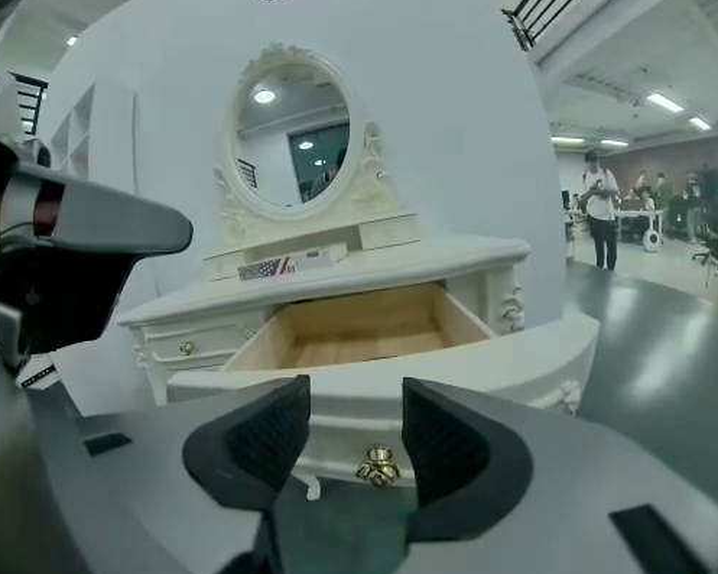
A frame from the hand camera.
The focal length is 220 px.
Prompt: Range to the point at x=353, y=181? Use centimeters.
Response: Depth: 67cm.

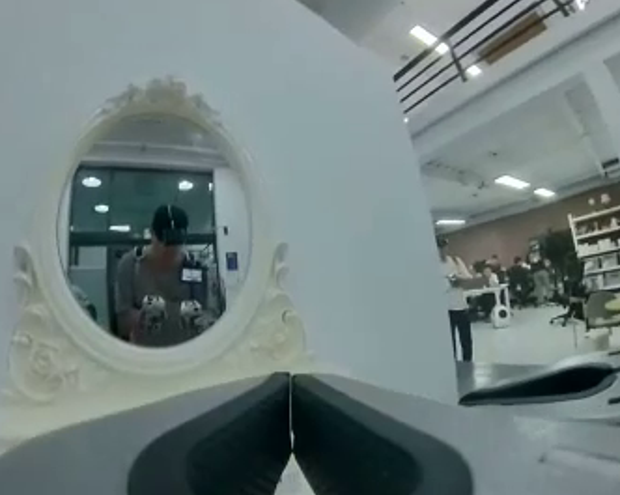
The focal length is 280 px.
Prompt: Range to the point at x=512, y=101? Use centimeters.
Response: Depth: 225cm.

